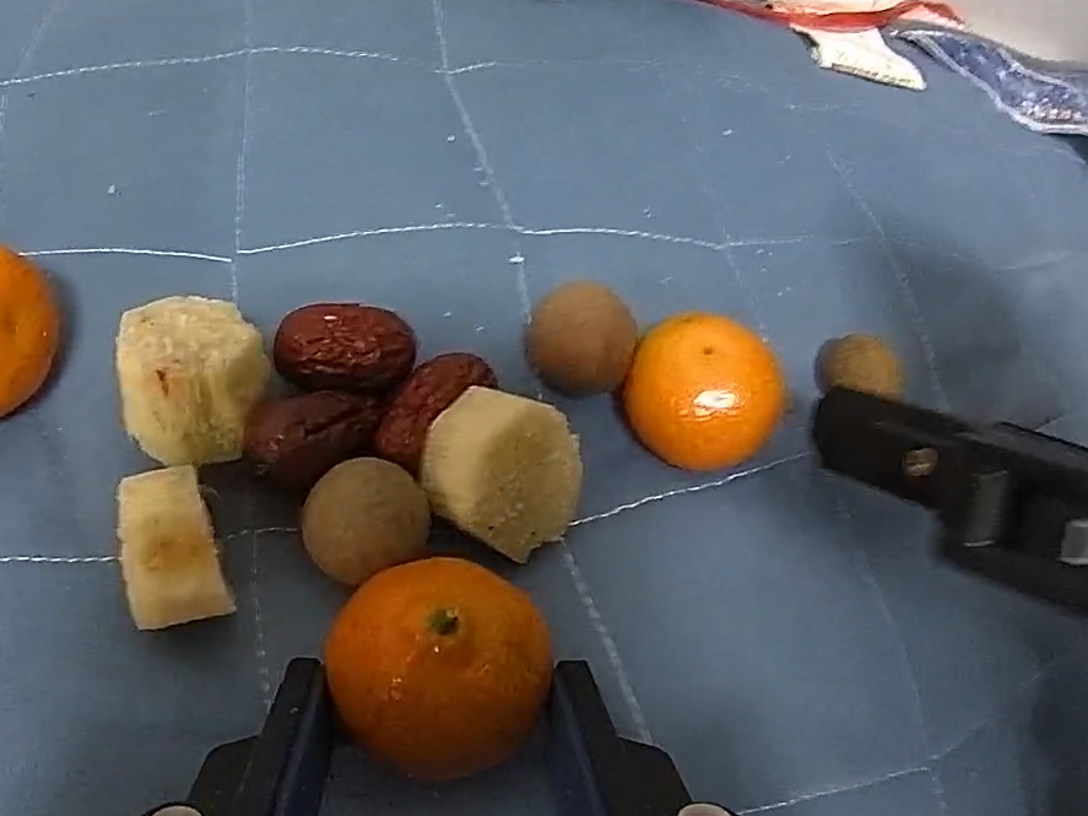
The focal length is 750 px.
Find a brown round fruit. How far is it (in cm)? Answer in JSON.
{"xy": [580, 338], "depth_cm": 14.8}
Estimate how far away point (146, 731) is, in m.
0.113
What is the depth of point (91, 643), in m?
0.117
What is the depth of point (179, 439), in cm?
12.7
